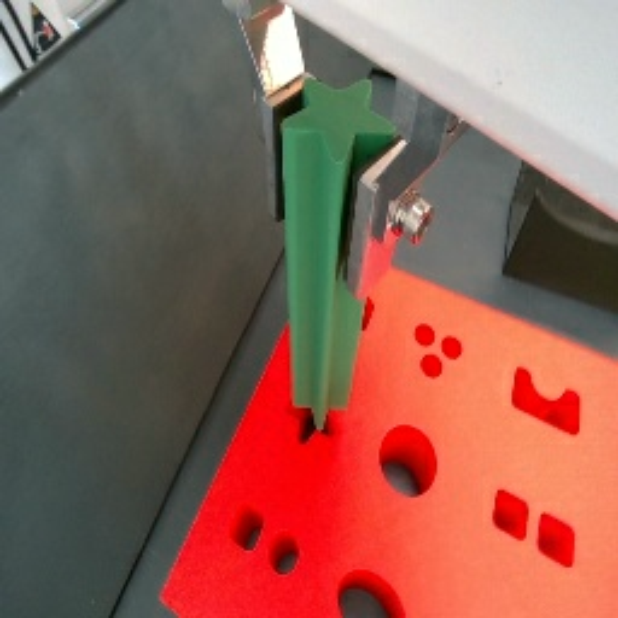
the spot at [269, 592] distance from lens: 0.210 m
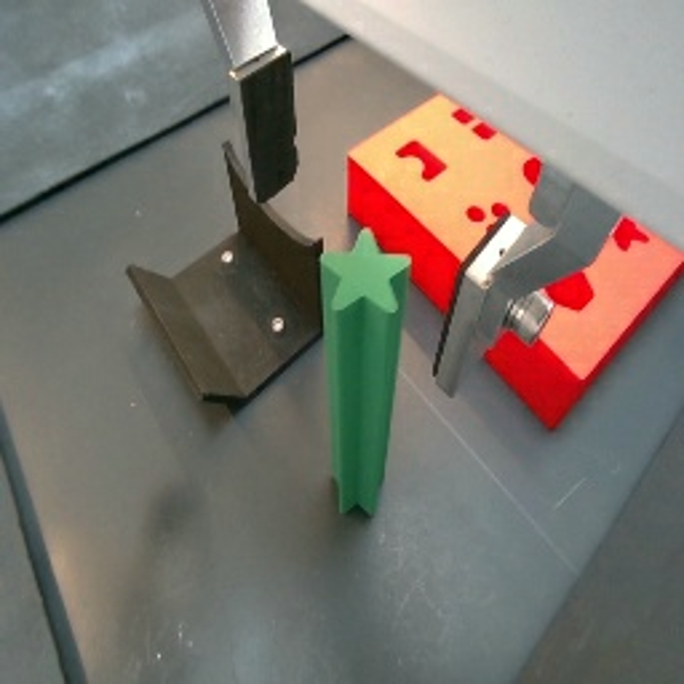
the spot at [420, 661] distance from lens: 0.228 m
